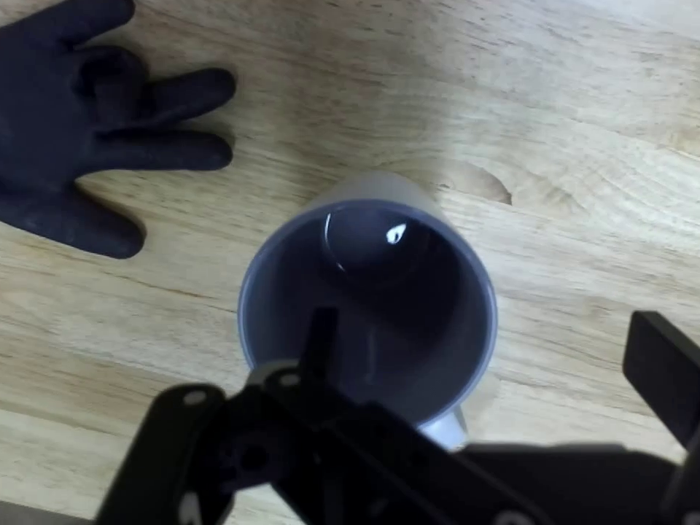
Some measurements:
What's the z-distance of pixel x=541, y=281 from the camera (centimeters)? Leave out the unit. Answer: 29.6
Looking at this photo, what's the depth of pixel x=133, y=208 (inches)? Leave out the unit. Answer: 11.8
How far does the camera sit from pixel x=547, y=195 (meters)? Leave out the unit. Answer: 0.281
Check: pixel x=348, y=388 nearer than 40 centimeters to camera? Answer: yes
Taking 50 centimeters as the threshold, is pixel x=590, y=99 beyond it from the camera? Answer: no
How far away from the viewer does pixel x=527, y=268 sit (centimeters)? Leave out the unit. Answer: 29.4
